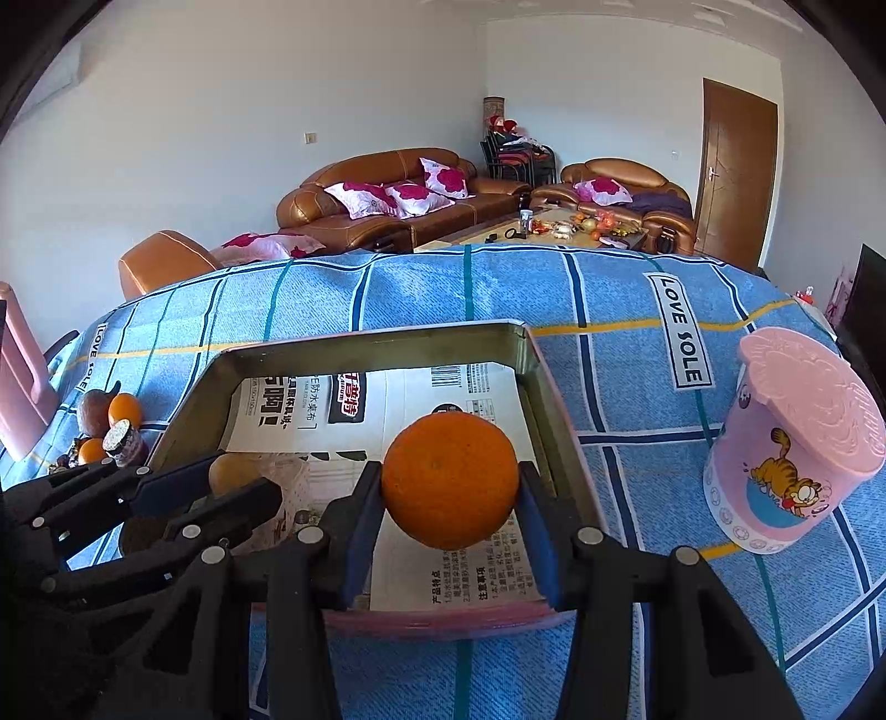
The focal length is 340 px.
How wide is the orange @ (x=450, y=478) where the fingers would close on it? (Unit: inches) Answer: 1.7 in
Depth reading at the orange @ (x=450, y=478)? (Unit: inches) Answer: 3.8 in
